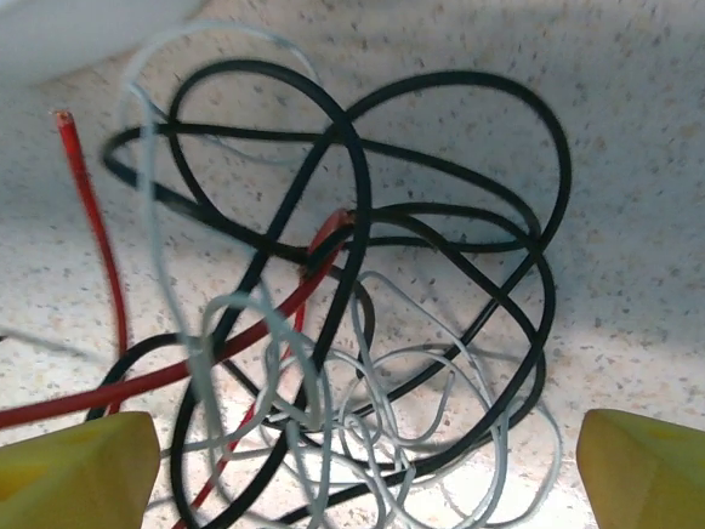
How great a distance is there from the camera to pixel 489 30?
0.16 meters

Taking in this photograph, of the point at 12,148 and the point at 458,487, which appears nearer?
the point at 458,487

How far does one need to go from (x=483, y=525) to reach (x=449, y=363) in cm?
5.8

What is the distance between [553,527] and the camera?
0.15 meters

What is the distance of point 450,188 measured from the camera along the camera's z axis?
0.16 metres

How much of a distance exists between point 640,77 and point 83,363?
0.24 metres

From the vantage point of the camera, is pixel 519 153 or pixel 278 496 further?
pixel 278 496

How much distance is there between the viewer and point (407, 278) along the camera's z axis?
16.9 cm

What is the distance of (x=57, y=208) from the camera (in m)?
0.22

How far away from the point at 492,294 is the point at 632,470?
8.4 cm

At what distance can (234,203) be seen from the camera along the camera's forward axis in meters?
0.19

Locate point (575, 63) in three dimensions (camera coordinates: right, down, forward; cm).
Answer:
(7.2, -6.5, 15.0)

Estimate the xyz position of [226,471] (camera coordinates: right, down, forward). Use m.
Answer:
(-0.051, 0.084, 0.194)

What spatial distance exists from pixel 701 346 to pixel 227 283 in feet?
0.54

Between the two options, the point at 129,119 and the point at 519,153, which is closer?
the point at 519,153

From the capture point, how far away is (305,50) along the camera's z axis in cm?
17.8

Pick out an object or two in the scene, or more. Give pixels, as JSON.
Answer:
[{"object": "black cable", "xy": [455, 219]}, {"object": "whitish-grey cable", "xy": [370, 425]}]

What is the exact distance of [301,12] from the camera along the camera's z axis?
0.18m
